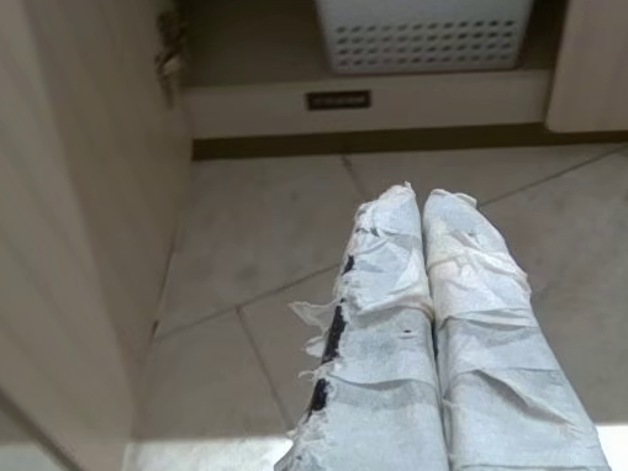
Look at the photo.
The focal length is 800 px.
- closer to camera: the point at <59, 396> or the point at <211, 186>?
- the point at <59, 396>
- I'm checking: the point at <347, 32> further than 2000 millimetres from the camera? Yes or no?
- no
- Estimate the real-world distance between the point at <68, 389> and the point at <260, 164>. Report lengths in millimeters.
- around 426 millimetres
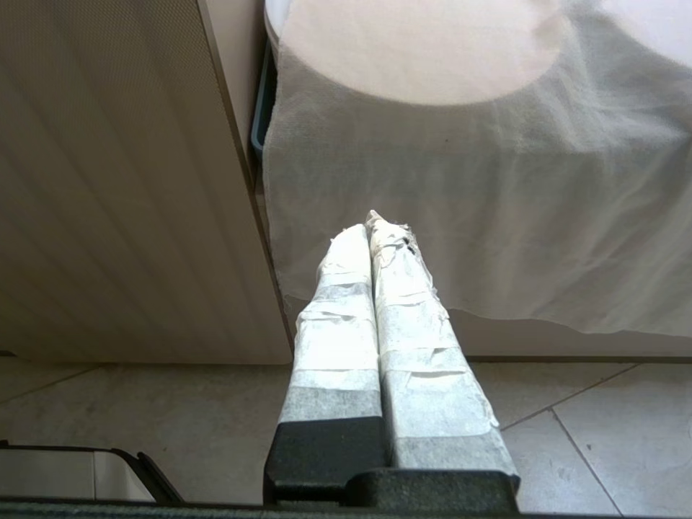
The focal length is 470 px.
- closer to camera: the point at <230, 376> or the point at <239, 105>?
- the point at <239, 105>
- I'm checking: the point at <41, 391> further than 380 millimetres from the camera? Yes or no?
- yes
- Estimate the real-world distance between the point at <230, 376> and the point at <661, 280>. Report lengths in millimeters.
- around 589 millimetres
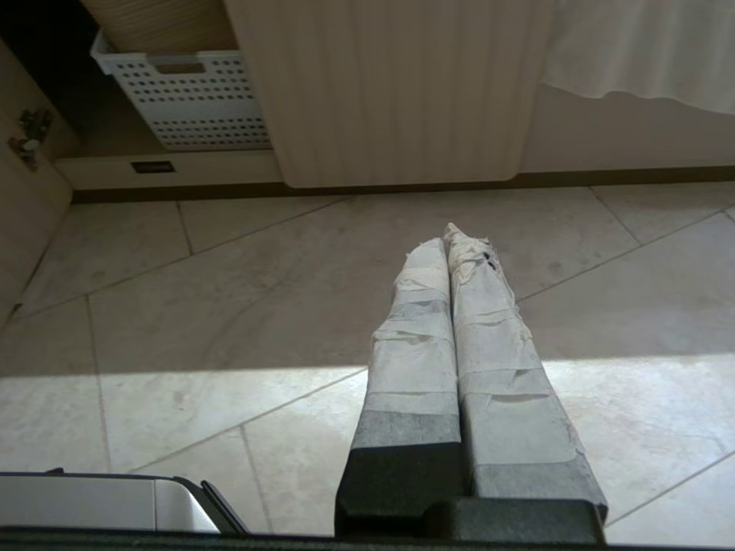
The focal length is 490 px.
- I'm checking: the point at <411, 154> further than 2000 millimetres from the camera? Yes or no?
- no
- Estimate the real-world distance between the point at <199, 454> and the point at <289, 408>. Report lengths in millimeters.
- around 139 millimetres
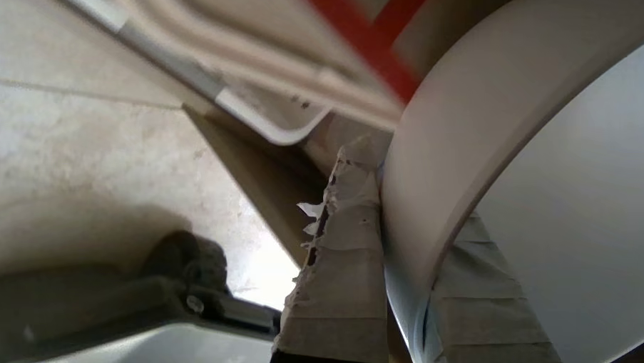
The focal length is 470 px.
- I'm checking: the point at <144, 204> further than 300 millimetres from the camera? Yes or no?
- yes
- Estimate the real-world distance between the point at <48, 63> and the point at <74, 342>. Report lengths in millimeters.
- around 307 millimetres
